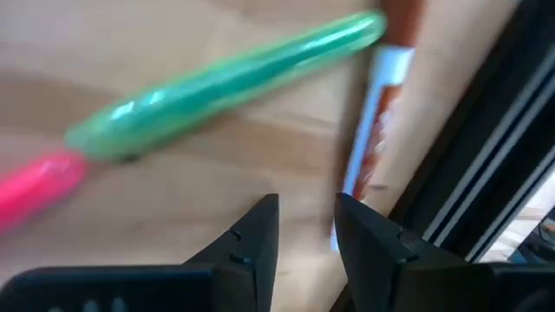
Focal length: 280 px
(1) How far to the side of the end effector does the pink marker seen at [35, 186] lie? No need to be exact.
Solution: Left: 7cm
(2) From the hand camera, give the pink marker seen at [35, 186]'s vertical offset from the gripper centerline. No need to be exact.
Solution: Up: 2cm
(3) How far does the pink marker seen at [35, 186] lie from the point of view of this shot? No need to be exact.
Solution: 7cm
